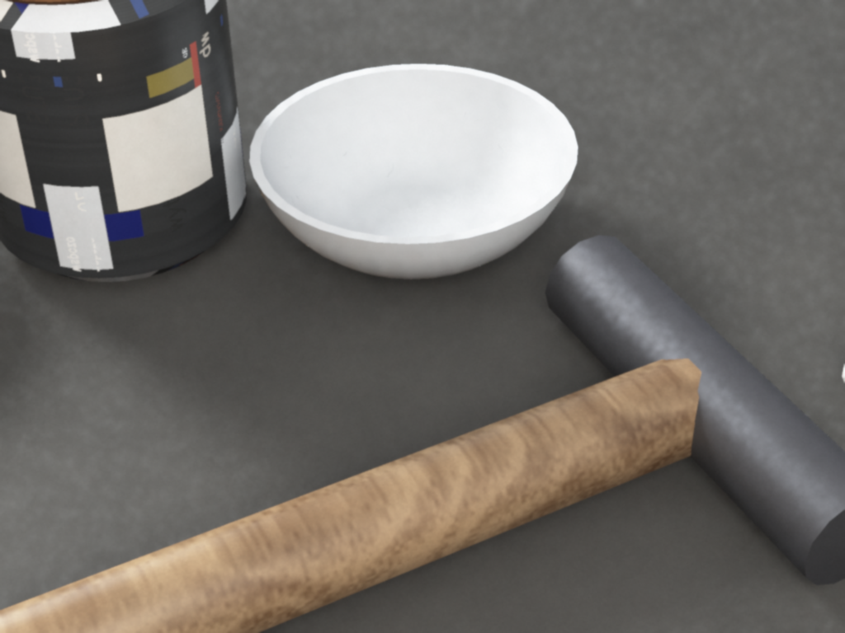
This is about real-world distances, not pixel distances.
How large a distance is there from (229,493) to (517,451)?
7.5 centimetres

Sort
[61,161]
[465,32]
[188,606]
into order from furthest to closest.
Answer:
[465,32] → [61,161] → [188,606]

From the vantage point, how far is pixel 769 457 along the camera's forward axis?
0.349 metres

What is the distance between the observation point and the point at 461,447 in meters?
0.351

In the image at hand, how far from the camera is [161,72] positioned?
402 millimetres

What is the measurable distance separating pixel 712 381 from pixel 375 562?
3.68 inches

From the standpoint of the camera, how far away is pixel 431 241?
0.405 metres

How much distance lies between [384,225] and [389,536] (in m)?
0.140

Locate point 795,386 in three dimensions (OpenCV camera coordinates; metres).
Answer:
(0.098, 0.019, 0.403)

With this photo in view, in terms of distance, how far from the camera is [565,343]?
1.372 ft

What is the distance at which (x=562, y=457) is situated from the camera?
353 millimetres

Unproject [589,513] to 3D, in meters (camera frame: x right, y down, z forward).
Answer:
(0.040, 0.048, 0.369)

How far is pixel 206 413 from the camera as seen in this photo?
399mm

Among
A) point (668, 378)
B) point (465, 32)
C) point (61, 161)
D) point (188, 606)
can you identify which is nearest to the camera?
point (188, 606)

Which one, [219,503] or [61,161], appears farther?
[61,161]

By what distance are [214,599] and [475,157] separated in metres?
0.196

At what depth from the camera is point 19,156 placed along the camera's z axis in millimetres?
413

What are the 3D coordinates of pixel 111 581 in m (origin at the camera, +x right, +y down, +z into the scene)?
(-0.065, 0.056, 0.321)

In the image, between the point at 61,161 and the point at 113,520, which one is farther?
the point at 61,161

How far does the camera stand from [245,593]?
1.067ft

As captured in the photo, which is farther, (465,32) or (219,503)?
(465,32)

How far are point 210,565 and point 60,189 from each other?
0.137 metres
